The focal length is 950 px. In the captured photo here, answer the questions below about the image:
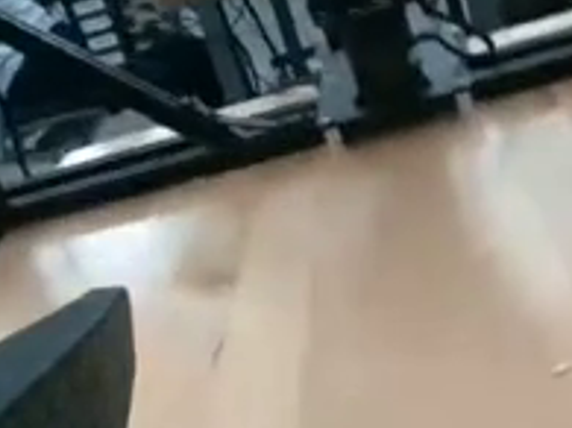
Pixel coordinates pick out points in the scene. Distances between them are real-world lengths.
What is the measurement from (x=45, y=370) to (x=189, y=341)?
1.511 ft

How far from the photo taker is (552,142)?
2.079ft

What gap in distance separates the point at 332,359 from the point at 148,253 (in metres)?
0.236

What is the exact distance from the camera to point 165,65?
2.268 metres

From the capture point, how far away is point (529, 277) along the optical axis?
48.8cm

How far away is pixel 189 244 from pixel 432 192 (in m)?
0.174

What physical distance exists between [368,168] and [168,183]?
0.190 m

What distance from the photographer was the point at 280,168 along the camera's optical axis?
749 mm

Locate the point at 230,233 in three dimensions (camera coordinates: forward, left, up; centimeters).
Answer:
(66.5, 3.7, -1.2)

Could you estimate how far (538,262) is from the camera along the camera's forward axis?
1.642ft

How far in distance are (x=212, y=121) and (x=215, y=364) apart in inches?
12.59

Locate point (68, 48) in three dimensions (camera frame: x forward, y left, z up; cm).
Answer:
(77.2, 17.3, 13.4)

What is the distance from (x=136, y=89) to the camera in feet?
2.545

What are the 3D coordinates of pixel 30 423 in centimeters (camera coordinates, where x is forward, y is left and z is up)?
(8.3, 2.2, -1.8)

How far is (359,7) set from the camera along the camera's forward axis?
29.01 inches

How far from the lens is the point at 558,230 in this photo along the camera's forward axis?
1.716ft

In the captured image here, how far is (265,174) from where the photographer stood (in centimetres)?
75.5

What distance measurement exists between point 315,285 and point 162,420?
0.126 meters
